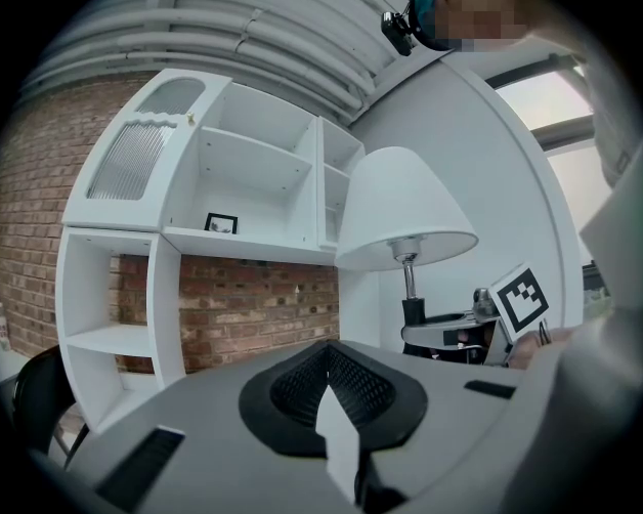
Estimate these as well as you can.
(1) Nearer to camera: the point at column 292, row 135, or the point at column 259, row 172?
Solution: point at column 259, row 172
(2) Which sits closer to the camera, the point at column 406, row 303 or the point at column 314, row 188, in this frame?
Solution: point at column 406, row 303
(3) Need depth of the point at column 328, row 255 from the camera. Measure in cm. Digits only.
Solution: 52.8
(4) Not the pixel distance, the real one: how far is the point at column 328, row 255 from the point at column 406, row 303? Measure in cm. Digits only.
Solution: 34.6
(5) What is the distance between the camera and the point at column 254, row 215? Measure in cm. Digits only.
Solution: 59.7
(6) Give me the range from the camera to the point at column 327, row 382. Measure in cm. Digits only.
Solution: 9.5
(7) Straight-line distance, the point at column 314, row 188 to the point at column 259, row 172? Measure in cm. Digits only.
Solution: 23.1
